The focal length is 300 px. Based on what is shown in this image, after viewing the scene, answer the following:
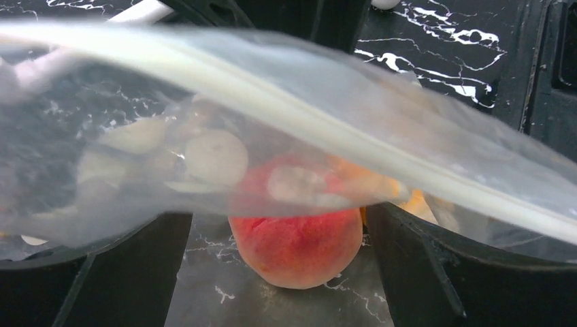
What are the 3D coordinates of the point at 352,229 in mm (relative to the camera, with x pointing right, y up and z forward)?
(37, -33, 156)

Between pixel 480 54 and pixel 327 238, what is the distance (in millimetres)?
265

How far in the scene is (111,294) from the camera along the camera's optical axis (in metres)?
0.080

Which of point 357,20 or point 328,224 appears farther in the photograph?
point 328,224

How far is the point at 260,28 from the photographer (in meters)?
0.108

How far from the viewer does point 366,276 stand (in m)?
0.198

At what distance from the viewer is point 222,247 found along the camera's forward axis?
21.7 cm

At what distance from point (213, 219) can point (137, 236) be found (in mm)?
137

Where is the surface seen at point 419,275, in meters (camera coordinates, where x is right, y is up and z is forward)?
(0.043, -0.035, 0.093)

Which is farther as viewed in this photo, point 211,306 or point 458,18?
point 458,18

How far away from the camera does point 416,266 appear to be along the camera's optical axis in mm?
95

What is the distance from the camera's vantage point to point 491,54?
0.936 feet

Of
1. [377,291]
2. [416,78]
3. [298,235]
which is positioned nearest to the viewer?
[298,235]

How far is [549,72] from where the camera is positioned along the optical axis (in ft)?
0.882

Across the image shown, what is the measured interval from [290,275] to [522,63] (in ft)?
0.985

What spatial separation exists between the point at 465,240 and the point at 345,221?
69mm

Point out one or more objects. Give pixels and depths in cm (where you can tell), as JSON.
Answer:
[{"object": "red-orange fruit", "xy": [296, 248], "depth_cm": 14.5}, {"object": "zip strip", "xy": [326, 129]}]

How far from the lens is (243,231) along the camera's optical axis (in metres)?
0.152
